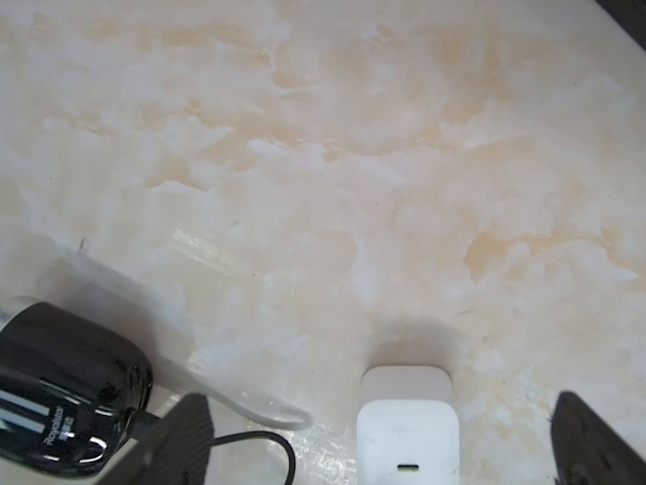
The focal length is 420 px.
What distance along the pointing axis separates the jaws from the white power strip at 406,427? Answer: Roughly 0.039m ahead of the tips.
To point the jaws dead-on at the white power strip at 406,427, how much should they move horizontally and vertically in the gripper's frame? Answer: Go 0.009m right and 0.061m down.
